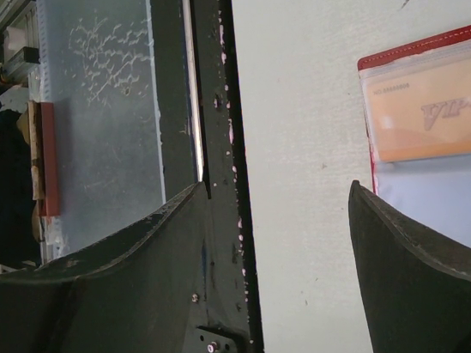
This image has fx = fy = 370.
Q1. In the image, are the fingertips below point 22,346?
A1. Nope.

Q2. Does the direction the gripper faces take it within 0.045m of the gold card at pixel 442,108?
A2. Nope

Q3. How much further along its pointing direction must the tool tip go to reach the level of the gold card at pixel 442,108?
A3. Estimated 0.083m.

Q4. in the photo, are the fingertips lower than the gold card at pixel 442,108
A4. Yep.

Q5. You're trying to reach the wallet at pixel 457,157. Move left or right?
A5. Hmm, right.

